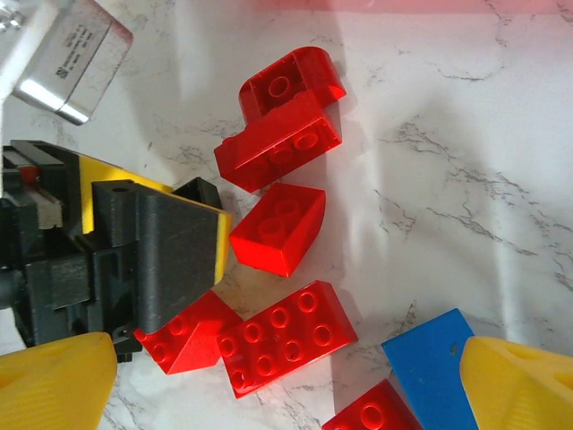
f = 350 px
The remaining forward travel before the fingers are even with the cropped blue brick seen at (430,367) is 2.2 centimetres.
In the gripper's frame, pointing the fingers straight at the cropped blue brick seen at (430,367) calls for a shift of 5.1 centimetres right and 2.9 centimetres down.
